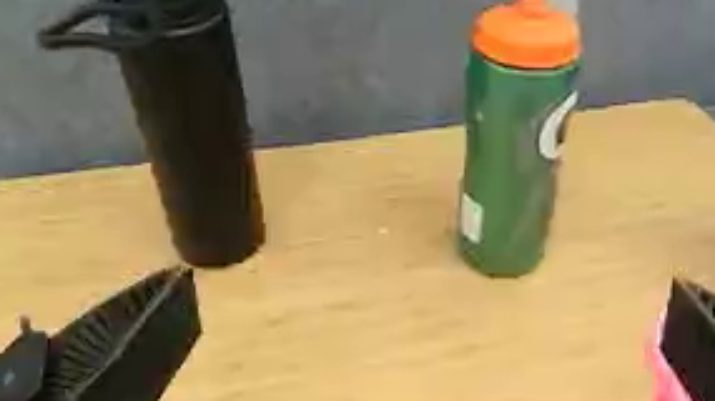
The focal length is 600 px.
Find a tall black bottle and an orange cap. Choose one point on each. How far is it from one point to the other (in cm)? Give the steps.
Tall black bottle: at (164, 8), depth ~ 35.2 cm
Orange cap: at (525, 33), depth ~ 37.4 cm
Offset across the image ~ 21.7 cm
Depth offset = 37.4 - 35.2 = 2.2 cm
Distance = sqrt(offset across the image**2 + depth offset**2) = sqrt(21.7**2 + 2.2**2) = 21.8 cm
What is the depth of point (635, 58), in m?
0.719
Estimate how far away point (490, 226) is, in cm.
45.1
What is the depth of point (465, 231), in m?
0.473
